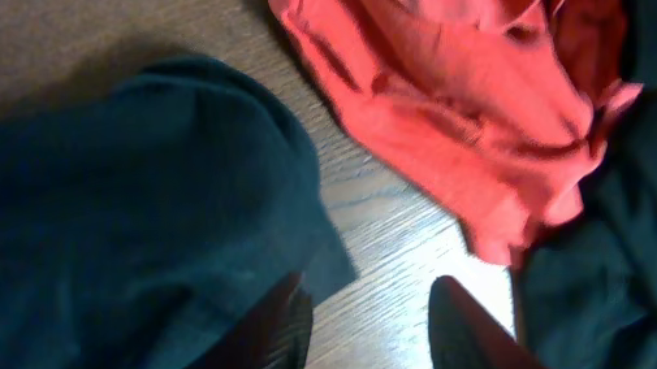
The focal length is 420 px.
The black cloth seen at (645,298) on the left side of the tool? Answer yes or no. Answer: No
camera to the dark fabric seen at (142,215) distance pls
Give it in centimeters. Answer: 13.1 cm
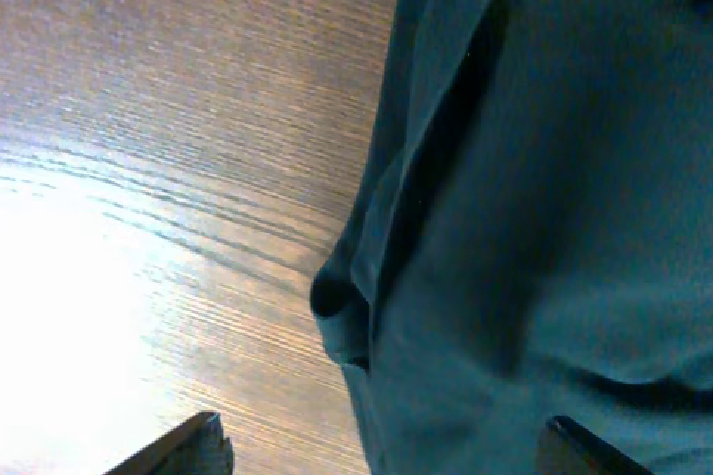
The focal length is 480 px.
The dark fabric seen at (601,230) on the left side of the tool? Answer yes or no. Answer: No
camera to the dark fabric seen at (601,230) distance pls
Give it in centimeters. Answer: 14.8 cm
